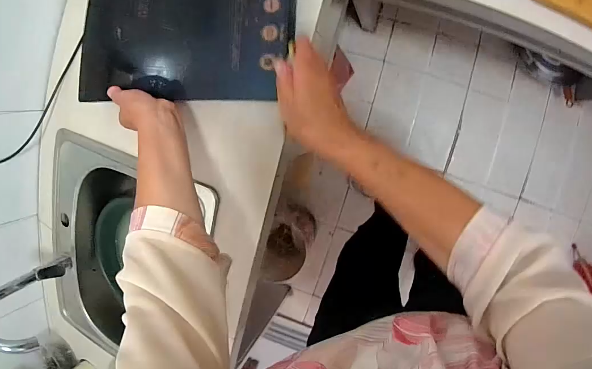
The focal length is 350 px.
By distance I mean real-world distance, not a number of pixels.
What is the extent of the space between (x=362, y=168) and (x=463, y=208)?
0.098 m

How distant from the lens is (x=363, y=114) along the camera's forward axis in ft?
3.886

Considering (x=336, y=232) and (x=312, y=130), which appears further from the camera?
(x=336, y=232)

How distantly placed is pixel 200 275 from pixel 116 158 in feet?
1.150

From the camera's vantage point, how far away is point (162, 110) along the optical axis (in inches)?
15.56

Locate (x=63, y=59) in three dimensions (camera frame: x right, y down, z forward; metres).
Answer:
(-0.496, -0.257, 0.584)

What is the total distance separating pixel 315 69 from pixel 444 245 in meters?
0.208

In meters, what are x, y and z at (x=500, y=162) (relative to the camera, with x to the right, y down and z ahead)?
(0.722, -0.066, 1.080)

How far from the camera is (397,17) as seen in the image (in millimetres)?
1073

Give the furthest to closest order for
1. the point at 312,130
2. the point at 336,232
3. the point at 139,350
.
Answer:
the point at 336,232, the point at 312,130, the point at 139,350

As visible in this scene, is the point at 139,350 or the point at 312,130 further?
the point at 312,130

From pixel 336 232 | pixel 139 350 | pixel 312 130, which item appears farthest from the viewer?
pixel 336 232

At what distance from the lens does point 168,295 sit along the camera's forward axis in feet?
0.882

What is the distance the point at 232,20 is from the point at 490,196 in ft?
3.661

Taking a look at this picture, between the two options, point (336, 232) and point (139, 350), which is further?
point (336, 232)

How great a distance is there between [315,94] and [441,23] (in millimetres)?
965

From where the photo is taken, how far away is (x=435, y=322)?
29.8 cm

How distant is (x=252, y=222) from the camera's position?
0.497m

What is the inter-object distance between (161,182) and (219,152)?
155 mm

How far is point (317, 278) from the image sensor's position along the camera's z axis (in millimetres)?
1361

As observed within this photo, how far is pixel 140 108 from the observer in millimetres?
394

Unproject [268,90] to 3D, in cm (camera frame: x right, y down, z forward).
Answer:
(-3.2, -10.8, 39.4)

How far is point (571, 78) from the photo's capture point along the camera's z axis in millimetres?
882
